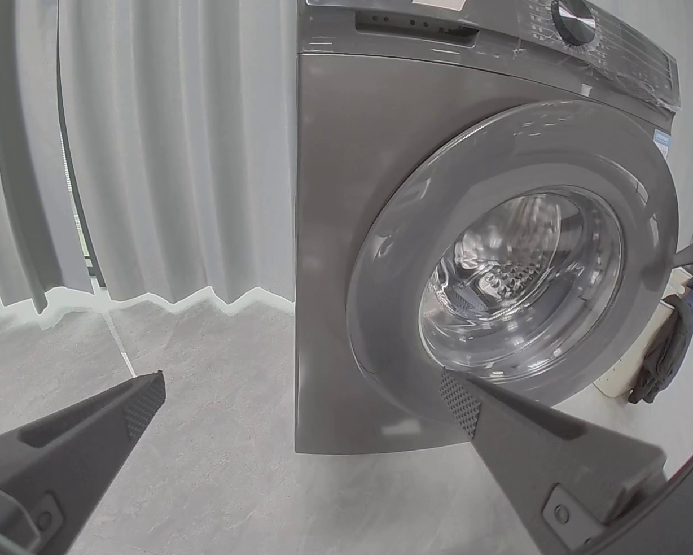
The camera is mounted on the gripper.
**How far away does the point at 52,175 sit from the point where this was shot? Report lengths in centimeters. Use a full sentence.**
The z-distance from the camera to the point at 52,175 is 58.9 centimeters.

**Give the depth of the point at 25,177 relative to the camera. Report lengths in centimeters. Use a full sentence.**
The point at 25,177 appears at a camera distance of 54.2 centimeters.

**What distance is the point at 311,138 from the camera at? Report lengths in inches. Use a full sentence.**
The distance from the camera to the point at 311,138 is 10.1 inches.

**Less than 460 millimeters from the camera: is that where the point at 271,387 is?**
Nope.

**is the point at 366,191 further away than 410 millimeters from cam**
Nope.

